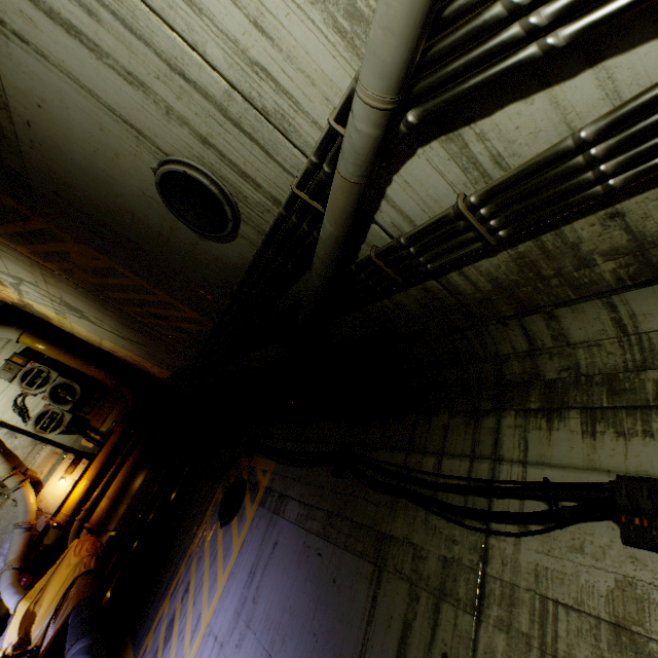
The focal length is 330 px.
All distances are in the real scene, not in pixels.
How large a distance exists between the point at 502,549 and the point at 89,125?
4779 mm

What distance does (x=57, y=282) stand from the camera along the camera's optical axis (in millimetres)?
6793

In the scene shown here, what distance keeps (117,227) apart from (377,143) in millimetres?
3694

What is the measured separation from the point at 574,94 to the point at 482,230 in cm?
80

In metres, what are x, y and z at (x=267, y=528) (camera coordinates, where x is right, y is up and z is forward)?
(-0.90, -2.94, 4.84)

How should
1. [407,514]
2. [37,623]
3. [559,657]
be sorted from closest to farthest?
1. [559,657]
2. [407,514]
3. [37,623]

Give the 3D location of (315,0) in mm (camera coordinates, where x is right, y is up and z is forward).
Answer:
(-69, 1622, 1625)

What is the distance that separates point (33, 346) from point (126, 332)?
14.4ft

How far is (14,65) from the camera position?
259 cm

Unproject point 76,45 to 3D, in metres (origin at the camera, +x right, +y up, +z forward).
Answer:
(-1.74, 1.95, 2.27)

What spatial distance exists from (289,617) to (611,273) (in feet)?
14.7

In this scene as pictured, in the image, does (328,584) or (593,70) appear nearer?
(593,70)

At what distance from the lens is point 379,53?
1.48 metres

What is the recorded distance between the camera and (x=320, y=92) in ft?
6.45

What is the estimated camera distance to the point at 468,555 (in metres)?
2.58

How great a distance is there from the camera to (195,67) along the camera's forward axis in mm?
2105

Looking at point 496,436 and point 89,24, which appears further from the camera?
point 496,436

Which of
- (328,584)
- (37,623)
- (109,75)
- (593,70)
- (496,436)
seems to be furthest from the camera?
(37,623)

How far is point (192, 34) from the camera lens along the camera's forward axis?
6.40ft

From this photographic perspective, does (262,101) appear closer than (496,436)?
Yes

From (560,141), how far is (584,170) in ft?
0.74

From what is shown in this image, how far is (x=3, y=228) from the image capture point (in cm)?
543

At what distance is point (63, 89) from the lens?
2627 mm
